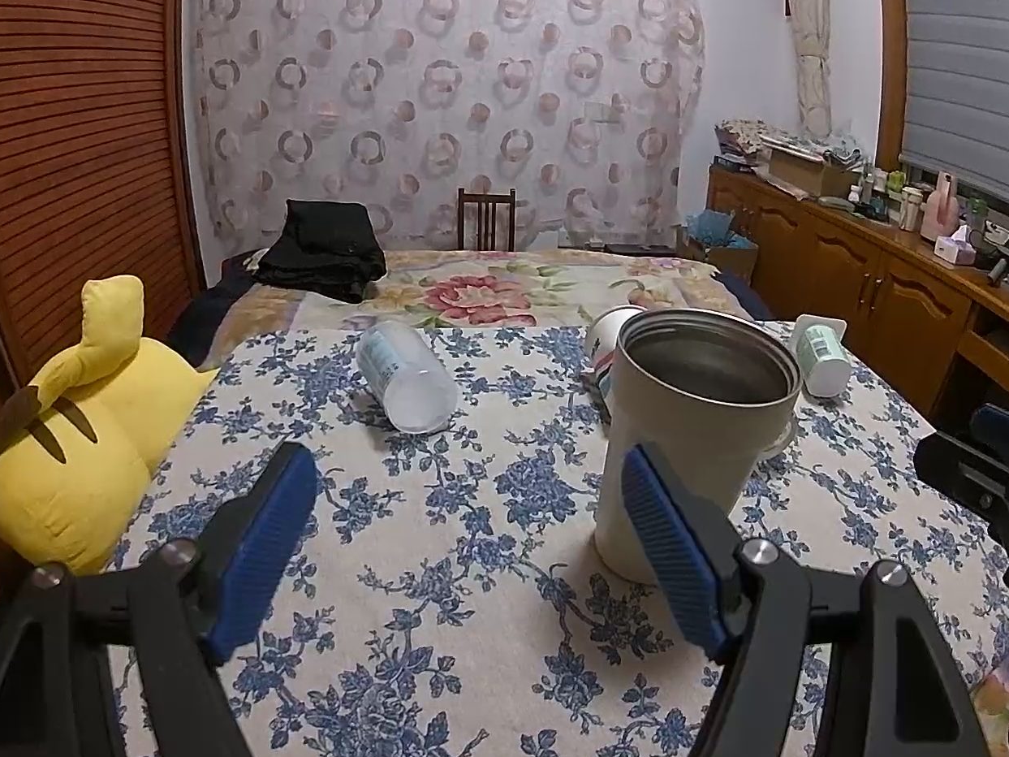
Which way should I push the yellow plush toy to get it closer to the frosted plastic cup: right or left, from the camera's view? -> right
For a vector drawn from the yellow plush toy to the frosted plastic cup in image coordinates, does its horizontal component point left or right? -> right
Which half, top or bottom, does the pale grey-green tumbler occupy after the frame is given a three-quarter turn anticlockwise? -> bottom
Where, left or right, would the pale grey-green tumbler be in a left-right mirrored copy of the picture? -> left
